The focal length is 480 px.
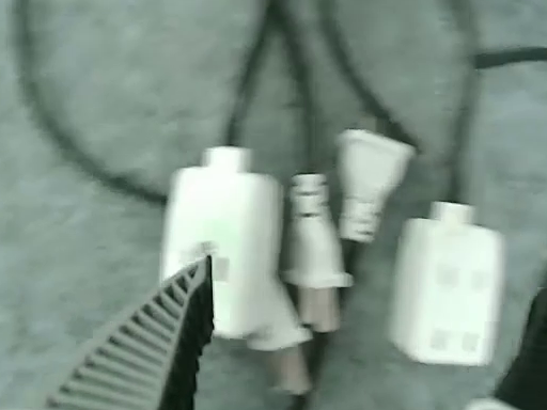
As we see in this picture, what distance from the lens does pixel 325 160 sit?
167 mm

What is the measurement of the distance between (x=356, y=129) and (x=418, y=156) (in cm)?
2.5

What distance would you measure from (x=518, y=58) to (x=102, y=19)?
14.8 cm

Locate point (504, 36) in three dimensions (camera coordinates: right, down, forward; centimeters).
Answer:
(8.5, -6.2, 18.0)

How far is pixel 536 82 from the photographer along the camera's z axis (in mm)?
183

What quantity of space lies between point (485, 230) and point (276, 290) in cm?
7.5

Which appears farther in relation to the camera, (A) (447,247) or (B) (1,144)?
(A) (447,247)

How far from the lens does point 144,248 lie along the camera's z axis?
155 mm

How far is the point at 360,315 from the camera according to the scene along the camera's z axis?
0.17 metres

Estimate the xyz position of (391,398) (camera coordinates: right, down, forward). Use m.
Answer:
(0.042, 0.069, 0.181)

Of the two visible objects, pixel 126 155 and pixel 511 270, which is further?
pixel 511 270

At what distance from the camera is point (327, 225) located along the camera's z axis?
6.67 inches

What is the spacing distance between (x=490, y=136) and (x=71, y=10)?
0.494 feet

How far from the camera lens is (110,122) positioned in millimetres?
151

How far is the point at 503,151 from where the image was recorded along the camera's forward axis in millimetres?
182

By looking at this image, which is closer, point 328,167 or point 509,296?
point 328,167

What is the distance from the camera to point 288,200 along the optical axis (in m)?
0.17

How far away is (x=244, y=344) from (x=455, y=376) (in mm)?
82

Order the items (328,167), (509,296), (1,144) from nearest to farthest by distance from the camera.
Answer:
1. (1,144)
2. (328,167)
3. (509,296)

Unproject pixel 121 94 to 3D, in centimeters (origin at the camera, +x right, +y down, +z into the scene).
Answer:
(-4.8, -3.5, 15.1)

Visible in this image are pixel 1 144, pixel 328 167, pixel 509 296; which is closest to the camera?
pixel 1 144

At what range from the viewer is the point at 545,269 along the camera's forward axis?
0.627 ft

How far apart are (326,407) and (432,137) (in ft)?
0.34
